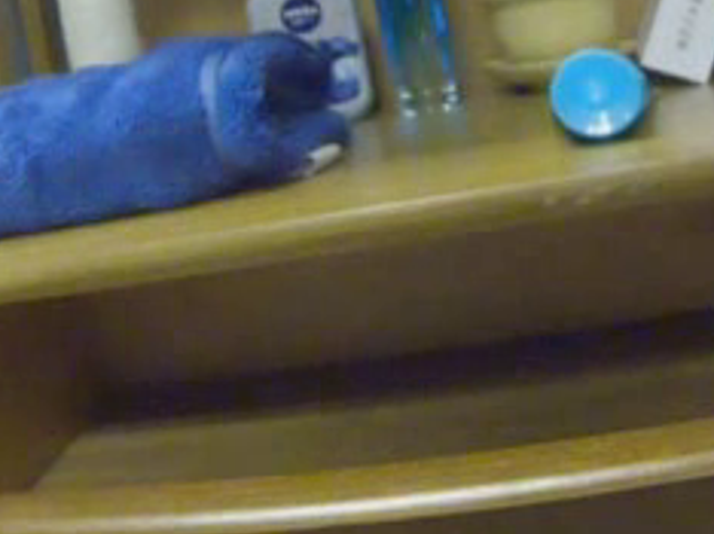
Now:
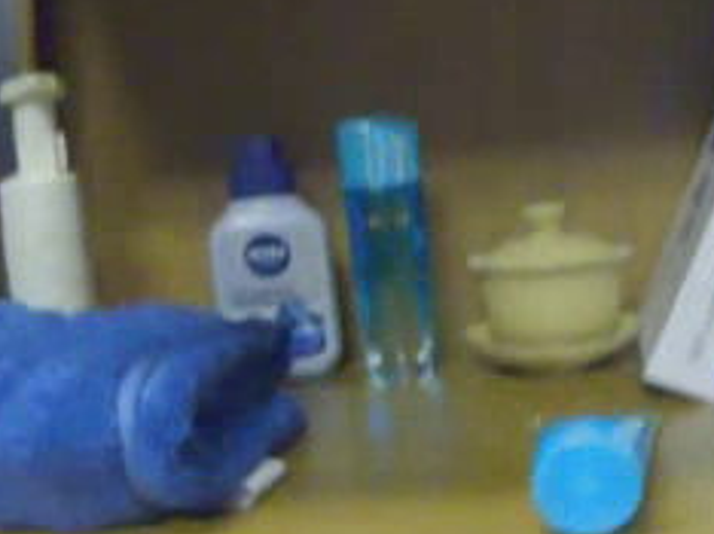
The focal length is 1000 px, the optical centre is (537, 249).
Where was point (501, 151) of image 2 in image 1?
out of view
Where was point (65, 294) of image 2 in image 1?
[125, 57]
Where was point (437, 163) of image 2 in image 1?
out of view
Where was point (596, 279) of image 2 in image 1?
[592, 0]
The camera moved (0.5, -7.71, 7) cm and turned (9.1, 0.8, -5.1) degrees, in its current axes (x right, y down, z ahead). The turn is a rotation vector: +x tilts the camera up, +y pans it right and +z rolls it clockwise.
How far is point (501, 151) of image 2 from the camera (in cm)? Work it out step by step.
In image 1: out of view, so can't triangulate
Depth by eye ≈ 56.2 cm
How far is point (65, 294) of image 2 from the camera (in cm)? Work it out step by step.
In image 1: (125, 57)
Lens distortion: too large to triangulate
Depth by eye ≈ 46.1 cm
